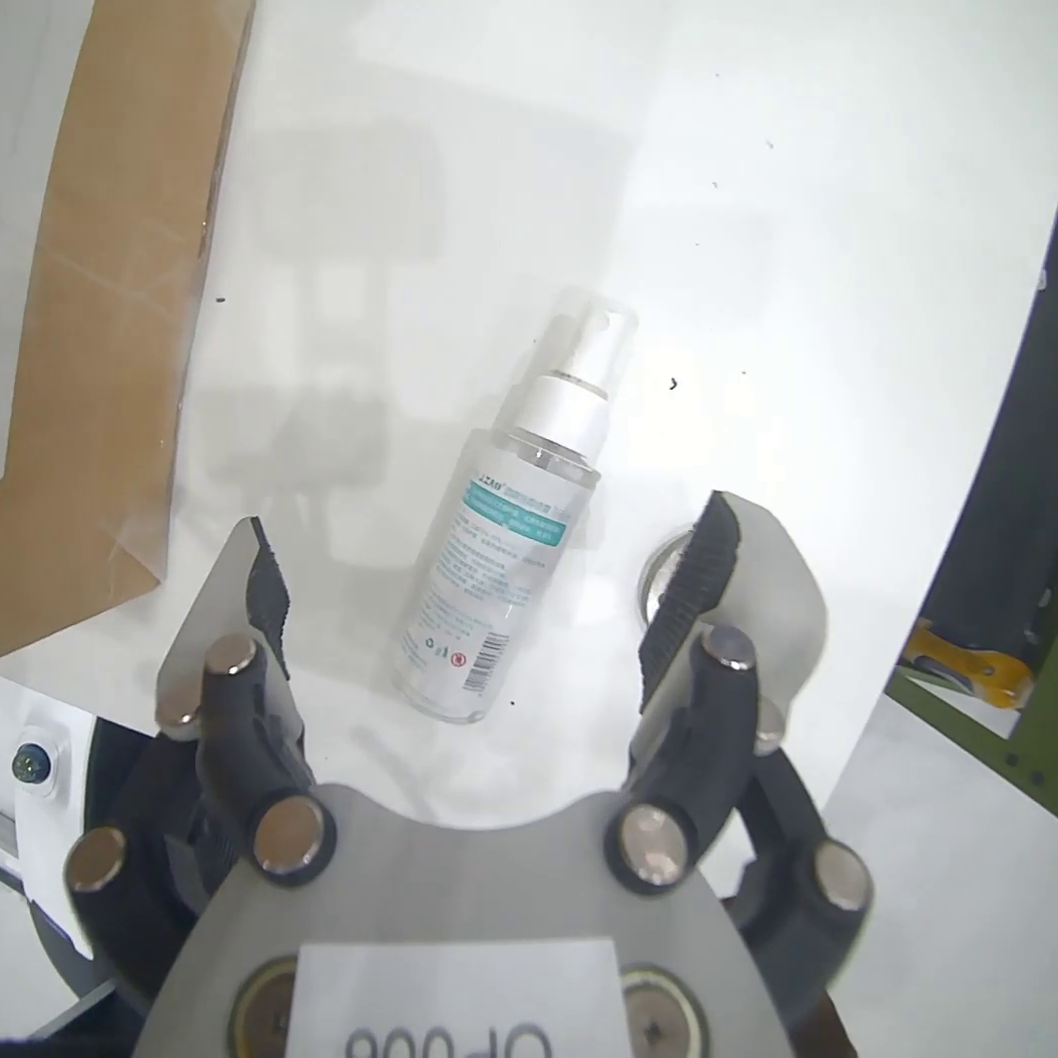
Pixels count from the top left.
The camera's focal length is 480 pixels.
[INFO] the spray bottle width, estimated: 36 mm
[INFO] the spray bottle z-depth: 151 mm
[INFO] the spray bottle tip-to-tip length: 150 mm
